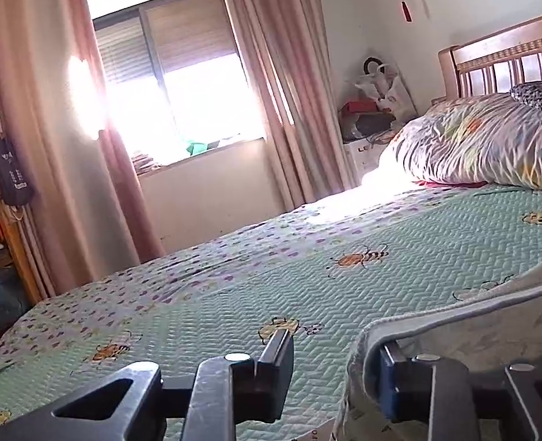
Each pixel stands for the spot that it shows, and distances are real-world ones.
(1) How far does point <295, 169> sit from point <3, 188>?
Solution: about 174 centimeters
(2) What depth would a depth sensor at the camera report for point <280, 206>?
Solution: about 272 centimeters
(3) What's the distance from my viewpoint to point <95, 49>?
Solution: about 232 centimeters
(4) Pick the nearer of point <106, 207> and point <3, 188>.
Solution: point <3, 188>
